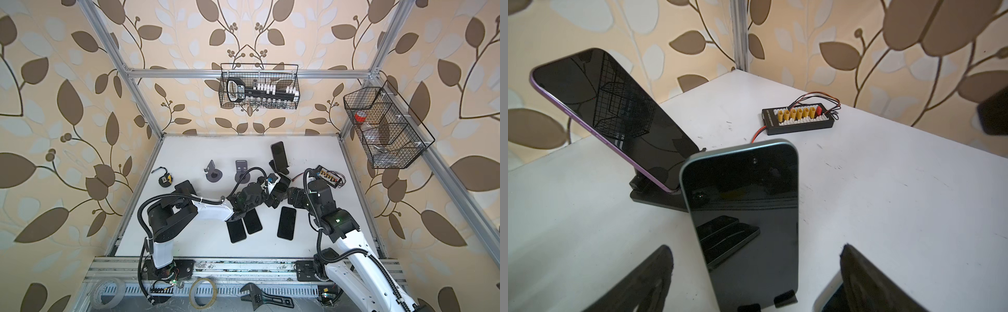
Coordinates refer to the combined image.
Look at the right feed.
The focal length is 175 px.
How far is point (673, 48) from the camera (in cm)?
45.2
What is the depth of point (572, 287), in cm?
18.5
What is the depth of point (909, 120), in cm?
41.8
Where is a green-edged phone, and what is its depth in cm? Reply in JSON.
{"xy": [743, 215], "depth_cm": 11.5}
